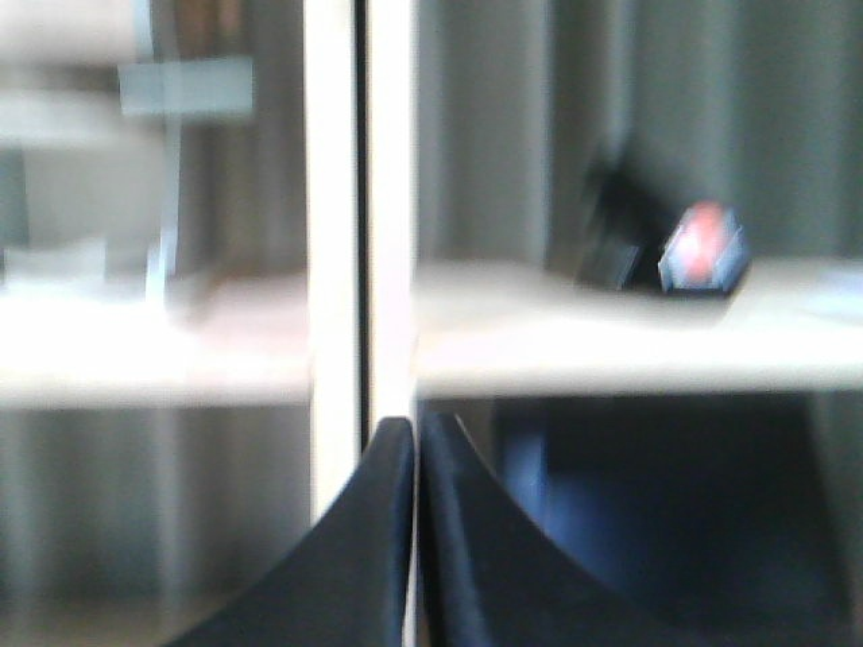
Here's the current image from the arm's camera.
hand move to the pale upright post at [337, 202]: left: 2.9 cm, up: 0.6 cm, forward: 16.9 cm
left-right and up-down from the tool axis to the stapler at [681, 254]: right: 15.0 cm, down: 4.2 cm
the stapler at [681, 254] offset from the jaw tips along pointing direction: 24.3 cm
